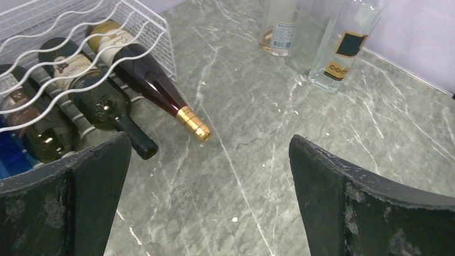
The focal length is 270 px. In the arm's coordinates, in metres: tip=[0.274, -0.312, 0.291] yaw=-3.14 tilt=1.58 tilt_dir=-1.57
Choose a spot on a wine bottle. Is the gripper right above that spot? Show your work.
Wine bottle: at (140, 72)
Going straight down, the gripper lands at: (209, 251)
Offset right in the image ≈ -0.132 m
Offset up in the image ≈ 0.267 m
Image right, in the arm's axes = (cos(yaw), sin(yaw)) = (cos(-3.14), sin(-3.14)) = (-1.000, -0.002)
Image up, in the arm's axes = (-sin(yaw), cos(yaw)) = (0.002, -1.000)
Move = offset right × image right + offset up × image up = -0.132 × (-1.000, -0.002) + 0.267 × (0.002, -1.000) = (0.133, -0.267) m
Goal = tip + move = (0.274, -0.312) + (0.133, -0.267) = (0.407, -0.579) m
Length of the move = √(0.133² + (-0.267)²) = 0.298 m
Lined up (within 0.02 m)? 0.298 ≥ 0.02, so no
